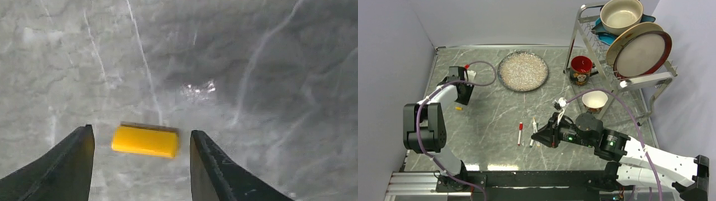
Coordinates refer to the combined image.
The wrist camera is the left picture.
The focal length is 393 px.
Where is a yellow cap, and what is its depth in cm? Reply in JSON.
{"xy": [146, 141], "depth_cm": 18.6}
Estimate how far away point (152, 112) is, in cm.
18.9
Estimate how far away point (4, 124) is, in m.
0.222
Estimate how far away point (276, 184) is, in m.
0.183
